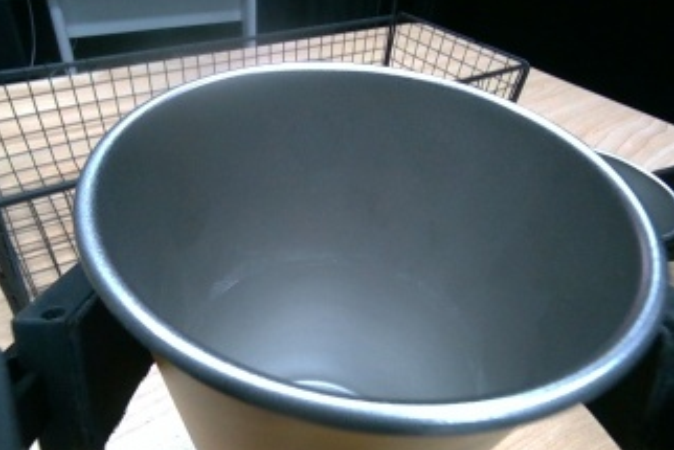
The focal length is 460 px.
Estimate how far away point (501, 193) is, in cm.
8.6
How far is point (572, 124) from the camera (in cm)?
44.6
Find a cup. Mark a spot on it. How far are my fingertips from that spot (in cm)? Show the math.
Where the fingertips would meet: pixel (336, 256), depth ≈ 11.4 cm
Cup: pixel (377, 258), depth ≈ 11.8 cm
Ahead = object depth - fingertip depth = 11.8 - 11.4 = 0.4 cm
Right of the fingertips ≈ 1.1 cm
Down from the fingertips ≈ 0.1 cm
Total distance = √(ahead² + right² + down²) = √(0.4² + 1.1² + 0.1²) = 1.2 cm
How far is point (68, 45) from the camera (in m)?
1.572
